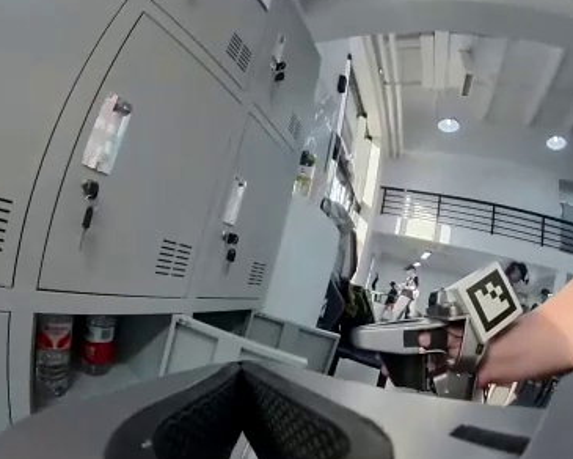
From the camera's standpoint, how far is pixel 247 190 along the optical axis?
1.793ft

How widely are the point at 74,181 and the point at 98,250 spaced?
9.9 centimetres

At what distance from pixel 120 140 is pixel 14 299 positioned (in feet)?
0.82

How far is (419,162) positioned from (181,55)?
24.306ft

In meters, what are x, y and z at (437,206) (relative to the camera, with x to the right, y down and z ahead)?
(3.992, -0.639, 6.026)

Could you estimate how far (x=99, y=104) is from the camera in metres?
0.23

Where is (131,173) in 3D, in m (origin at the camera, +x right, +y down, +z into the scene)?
(-0.218, -0.085, 0.289)

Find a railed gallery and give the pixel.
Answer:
[484, 216]

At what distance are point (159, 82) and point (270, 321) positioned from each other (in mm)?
629

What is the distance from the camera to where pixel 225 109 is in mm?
441

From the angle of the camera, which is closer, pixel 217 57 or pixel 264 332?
pixel 217 57

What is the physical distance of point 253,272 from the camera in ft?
2.05

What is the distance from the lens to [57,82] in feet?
0.57

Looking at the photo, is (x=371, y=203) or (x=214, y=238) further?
(x=371, y=203)

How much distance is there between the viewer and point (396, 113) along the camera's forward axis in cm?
563.3

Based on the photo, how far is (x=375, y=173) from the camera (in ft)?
20.45

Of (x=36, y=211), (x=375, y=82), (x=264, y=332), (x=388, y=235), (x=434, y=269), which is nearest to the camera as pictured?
(x=36, y=211)

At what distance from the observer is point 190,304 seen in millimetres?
431
